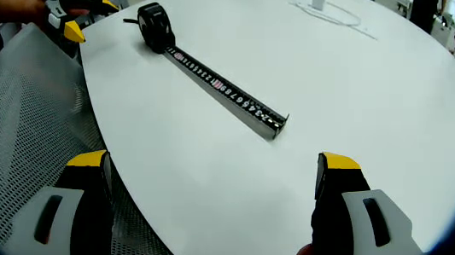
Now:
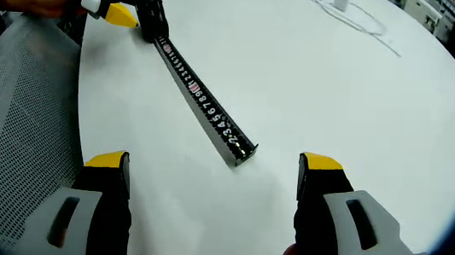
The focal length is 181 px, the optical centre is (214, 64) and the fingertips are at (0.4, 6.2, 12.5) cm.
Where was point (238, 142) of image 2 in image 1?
[270, 118]
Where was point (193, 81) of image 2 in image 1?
[214, 79]
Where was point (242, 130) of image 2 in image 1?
[271, 109]
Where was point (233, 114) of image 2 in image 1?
[257, 100]
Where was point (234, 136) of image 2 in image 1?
[265, 114]
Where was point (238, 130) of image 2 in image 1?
[268, 109]
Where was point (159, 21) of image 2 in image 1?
[165, 33]
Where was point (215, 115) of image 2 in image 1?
[244, 102]
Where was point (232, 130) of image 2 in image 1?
[262, 110]
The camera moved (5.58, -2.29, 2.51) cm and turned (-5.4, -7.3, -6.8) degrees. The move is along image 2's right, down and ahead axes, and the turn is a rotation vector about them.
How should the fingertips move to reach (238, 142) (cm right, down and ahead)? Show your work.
Same point in image 1: (270, 118)
Lens distortion: small
Without the rotation = (270, 118) rotated by (5.4, 7.3, 6.8) degrees = (289, 110)
Parallax in x = 289 - 238 = 51 px
Pixels from centre = 289 - 214 = 75 px
Depth = (focal length × move right - pixels from centre × move ahead) / parallax = (181 × 5.58 - 75 × 2.51) / 51 = (1009.98 - 188.25) / 51 = 821.73 / 51 = 16.1 cm
Right of the camera ≈ 2.3 cm
Down from the camera ≈ 7.4 cm
Offset = (right, down, depth) - fingertips = (2.3, 7.4, 16.1) - (0.4, 6.2, 12.5) = (1.9, 1.2, 3.6) cm
Is that point where the fingertips would close? no
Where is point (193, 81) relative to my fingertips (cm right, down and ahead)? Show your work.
Same point in image 1: (214, 79)
Lens distortion: small
Without the rotation = (214, 79) rotated by (5.4, 7.3, 6.8) degrees = (236, 63)
Parallax in x = 236 - 193 = 43 px
Pixels from centre = 236 - 214 = 22 px
Depth = (focal length × move right - pixels from centre × move ahead) / parallax = (181 × 5.58 - 22 × 2.51) / 43 = (1009.98 - 55.22) / 43 = 954.76 / 43 = 22.2 cm
Right of the camera = (x - centre x) × depth / focal length = (193 - 214) × 22.2 / 181 = -2.6 cm
Down from the camera = (y - centre y) × depth / focal length = (81 - 64) × 22.2 / 181 = 2.1 cm
Offset = (right, down, depth) - fingertips = (-2.6, 2.1, 22.2) - (0.4, 6.2, 12.5) = (-3.0, -4.1, 9.7) cm
Is that point where the fingertips would close? no
